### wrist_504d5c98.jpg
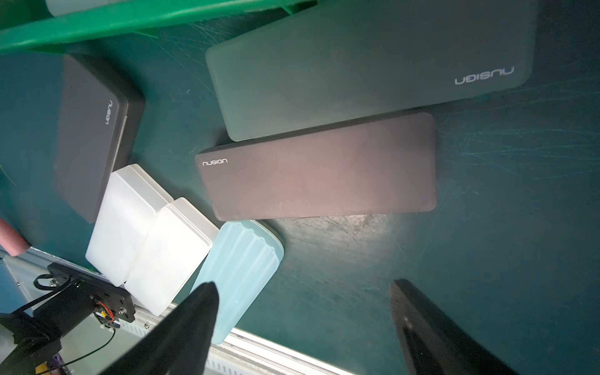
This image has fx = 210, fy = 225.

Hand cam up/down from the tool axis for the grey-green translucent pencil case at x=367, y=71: Up
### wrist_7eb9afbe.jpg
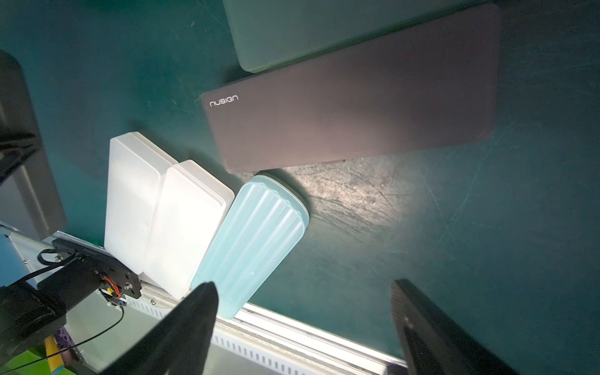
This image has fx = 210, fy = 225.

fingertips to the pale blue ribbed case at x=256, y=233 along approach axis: 10.8 centimeters
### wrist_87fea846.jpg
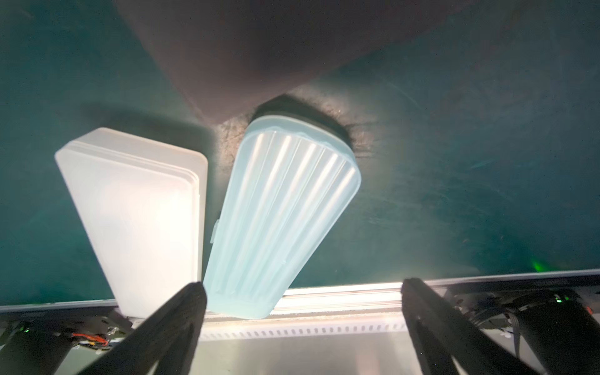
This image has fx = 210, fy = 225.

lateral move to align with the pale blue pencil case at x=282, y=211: 1.2 centimeters left
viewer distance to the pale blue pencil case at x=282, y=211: 13.9 centimeters
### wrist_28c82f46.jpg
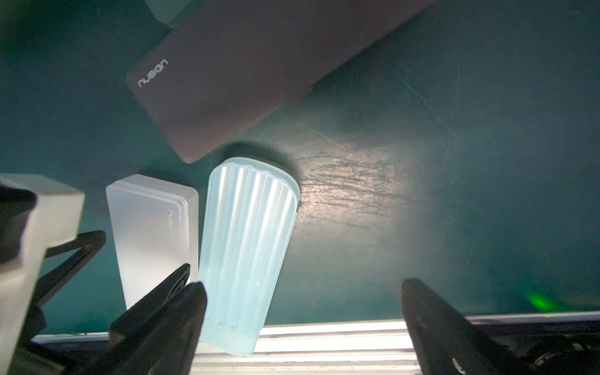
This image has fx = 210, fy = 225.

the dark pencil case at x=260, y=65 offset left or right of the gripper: 2.6 centimeters left
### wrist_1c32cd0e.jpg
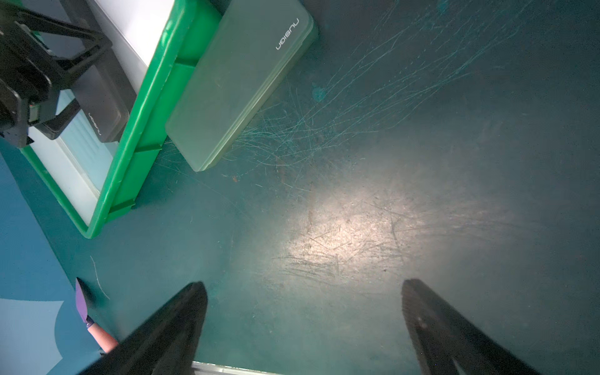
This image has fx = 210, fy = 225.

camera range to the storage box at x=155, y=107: 22.5 centimeters
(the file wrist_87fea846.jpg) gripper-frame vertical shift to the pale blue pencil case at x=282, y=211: 0.8 centimeters up
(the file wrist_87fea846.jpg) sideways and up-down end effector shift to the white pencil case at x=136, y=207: 10.3 centimeters left, then 1.4 centimeters up
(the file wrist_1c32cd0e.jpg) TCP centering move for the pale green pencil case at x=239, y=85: 5.9 centimeters left, then 7.3 centimeters up
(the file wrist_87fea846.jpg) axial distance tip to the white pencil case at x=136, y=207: 4.7 centimeters
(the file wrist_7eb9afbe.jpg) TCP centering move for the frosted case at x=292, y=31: 0.6 centimeters left, then 10.7 centimeters up
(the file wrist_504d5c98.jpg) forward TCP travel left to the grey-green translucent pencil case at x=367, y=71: 8.8 centimeters
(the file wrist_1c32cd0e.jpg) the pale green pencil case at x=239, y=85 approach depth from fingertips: 15.6 centimeters
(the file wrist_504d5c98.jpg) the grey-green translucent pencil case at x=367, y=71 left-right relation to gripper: Right
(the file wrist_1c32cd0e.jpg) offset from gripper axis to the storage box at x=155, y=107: 15.6 centimeters left, then 5.2 centimeters up
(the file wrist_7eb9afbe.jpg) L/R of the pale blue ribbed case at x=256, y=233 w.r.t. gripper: Left
